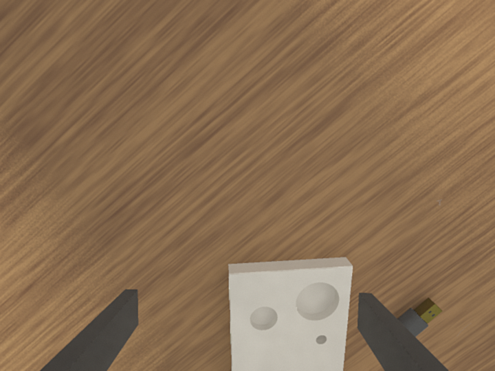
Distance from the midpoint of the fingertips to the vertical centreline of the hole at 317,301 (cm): 4.9
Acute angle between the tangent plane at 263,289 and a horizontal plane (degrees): 0
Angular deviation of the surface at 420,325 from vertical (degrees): 89
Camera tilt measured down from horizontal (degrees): 73
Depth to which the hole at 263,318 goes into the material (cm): 0.4
